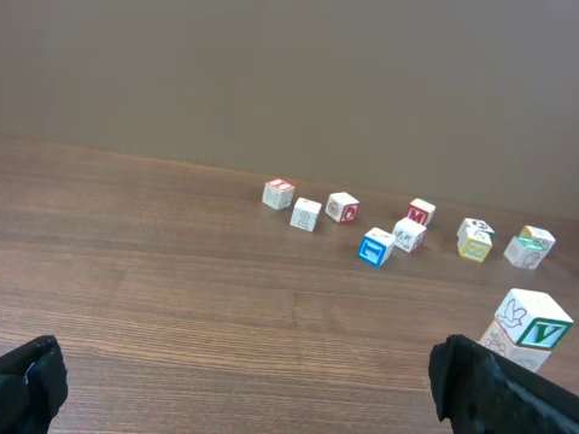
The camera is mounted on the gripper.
**Tell me how far into the scene the small pale wooden cube seen at <308, 206> sits, measured from the camera. I need it in millimeters. Format: JSON**
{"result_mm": 494}

**Can you see if the small pale wooden cube seen at <308, 206> is left of the fingertips? Format: JSON**
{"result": false}

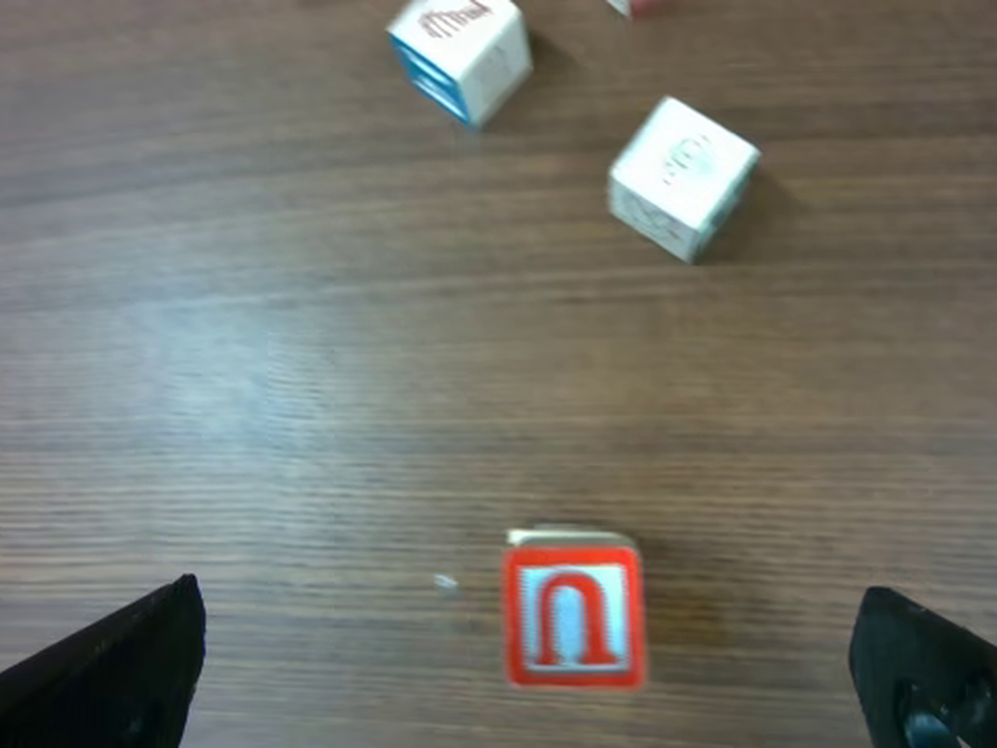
**Tell me how far into the scene the cube seen at <684, 167> sits, measured from the camera. I need it in millimeters. Format: JSON**
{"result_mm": 194}

**Can you see if the cube seen at <684, 167> is left of the fingertips? Format: JSON**
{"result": false}

